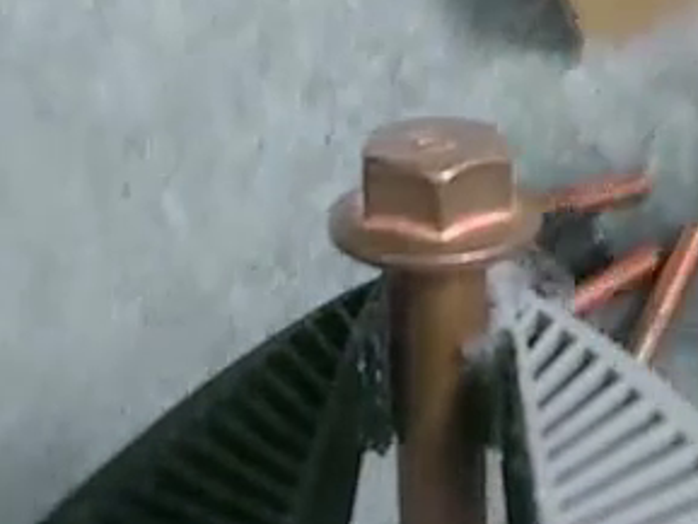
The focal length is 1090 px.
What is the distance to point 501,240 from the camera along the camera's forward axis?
11.4 centimetres

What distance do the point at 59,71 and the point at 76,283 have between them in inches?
3.61

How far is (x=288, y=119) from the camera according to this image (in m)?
0.377

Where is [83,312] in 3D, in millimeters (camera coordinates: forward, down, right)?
(380, 16, -88)

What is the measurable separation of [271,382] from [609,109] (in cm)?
24.6

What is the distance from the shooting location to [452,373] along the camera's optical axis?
4.79 inches

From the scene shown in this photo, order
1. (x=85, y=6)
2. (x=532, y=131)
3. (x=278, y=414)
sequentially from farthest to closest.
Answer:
(x=85, y=6), (x=532, y=131), (x=278, y=414)

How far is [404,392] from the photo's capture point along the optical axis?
0.124 meters

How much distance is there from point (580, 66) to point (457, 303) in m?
0.243

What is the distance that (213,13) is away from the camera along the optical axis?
407 mm

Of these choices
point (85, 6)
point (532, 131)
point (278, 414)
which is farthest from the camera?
point (85, 6)

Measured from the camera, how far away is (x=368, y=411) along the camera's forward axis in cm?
12.0

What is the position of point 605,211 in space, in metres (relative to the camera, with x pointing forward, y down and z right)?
(0.323, -0.015, 0.077)

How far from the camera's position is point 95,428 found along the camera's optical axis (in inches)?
14.22

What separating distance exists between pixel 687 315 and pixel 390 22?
0.147 meters

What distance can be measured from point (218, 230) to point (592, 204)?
127mm

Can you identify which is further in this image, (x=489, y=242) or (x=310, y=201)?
(x=310, y=201)

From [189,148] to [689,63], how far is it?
174 mm

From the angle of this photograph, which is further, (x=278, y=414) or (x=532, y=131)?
(x=532, y=131)

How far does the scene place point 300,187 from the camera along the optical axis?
0.365 meters

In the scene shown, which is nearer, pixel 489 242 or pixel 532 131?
pixel 489 242

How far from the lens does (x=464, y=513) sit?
0.425 feet

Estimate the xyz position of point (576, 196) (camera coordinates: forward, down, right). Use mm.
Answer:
(322, -19, 68)
